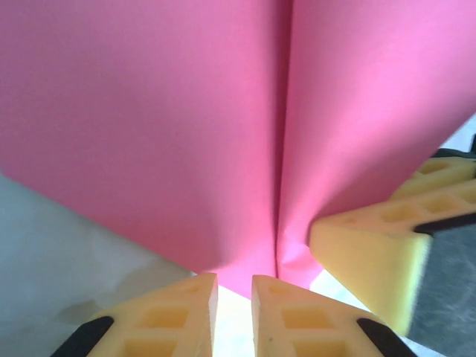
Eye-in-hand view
Input: How much should the claw move across and up or down to aim at the pink paper at 143,108?
Output: Adjust 2cm left and 6cm up.
